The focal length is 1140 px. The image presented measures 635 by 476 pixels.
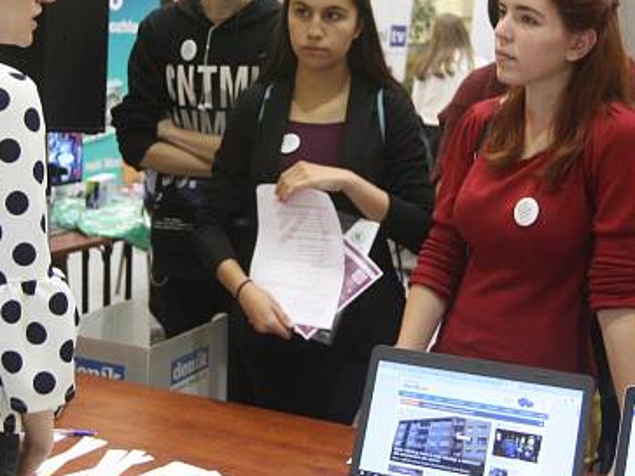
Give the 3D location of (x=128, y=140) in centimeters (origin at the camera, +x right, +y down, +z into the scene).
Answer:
(-46, -24, 277)

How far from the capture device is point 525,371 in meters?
1.72

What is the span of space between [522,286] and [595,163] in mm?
242

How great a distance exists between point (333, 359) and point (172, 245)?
59 centimetres

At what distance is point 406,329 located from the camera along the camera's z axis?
80.6 inches

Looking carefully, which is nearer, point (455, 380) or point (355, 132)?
point (455, 380)

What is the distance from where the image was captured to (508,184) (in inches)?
74.8

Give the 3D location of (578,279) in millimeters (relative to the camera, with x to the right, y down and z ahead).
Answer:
(433, 68, 1902)

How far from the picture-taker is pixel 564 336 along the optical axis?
1918mm

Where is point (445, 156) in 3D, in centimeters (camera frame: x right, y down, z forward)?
(24, -15, 213)

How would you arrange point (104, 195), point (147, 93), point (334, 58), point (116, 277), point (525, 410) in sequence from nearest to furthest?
point (525, 410)
point (334, 58)
point (147, 93)
point (104, 195)
point (116, 277)

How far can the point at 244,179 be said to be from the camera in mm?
2397

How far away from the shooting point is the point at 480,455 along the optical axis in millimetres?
1729

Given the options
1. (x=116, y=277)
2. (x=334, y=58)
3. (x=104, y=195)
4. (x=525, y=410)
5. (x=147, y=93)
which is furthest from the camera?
(x=116, y=277)

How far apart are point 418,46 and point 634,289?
10123mm

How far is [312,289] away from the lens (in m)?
2.25

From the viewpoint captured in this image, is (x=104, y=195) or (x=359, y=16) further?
(x=104, y=195)

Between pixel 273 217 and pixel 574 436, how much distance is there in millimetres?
832

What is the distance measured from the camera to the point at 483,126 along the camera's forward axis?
79.5 inches

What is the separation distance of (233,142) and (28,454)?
981 mm

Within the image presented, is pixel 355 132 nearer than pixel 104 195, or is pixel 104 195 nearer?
pixel 355 132

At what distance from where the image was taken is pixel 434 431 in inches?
69.4

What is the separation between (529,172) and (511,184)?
0.12ft
